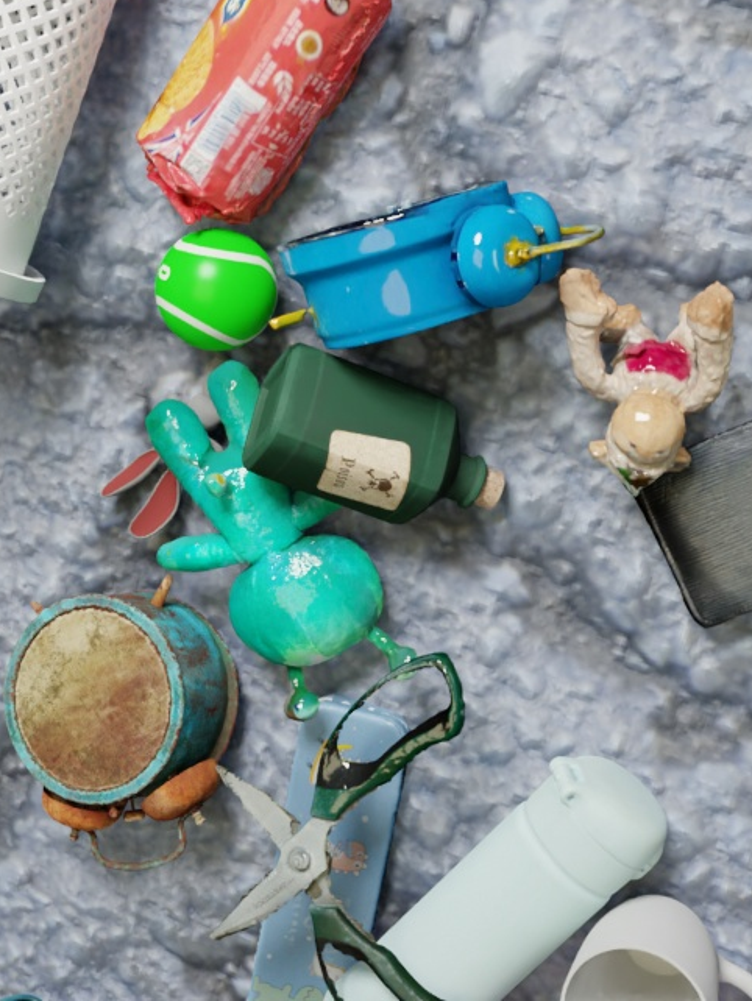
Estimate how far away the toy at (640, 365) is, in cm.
69.1
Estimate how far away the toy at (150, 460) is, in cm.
80.2
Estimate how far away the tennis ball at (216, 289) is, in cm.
76.4
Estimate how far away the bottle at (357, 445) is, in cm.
73.3
